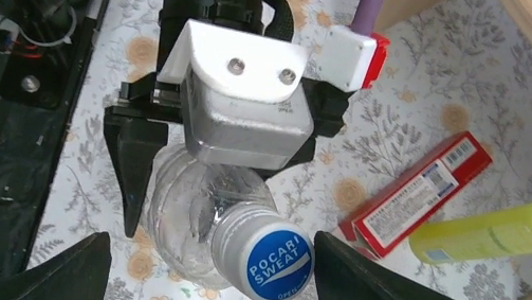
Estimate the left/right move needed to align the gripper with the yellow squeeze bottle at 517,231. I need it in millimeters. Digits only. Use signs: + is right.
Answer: 252
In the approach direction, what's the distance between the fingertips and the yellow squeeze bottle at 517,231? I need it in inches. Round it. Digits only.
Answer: 4
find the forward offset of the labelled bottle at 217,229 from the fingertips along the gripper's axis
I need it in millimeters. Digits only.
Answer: 9
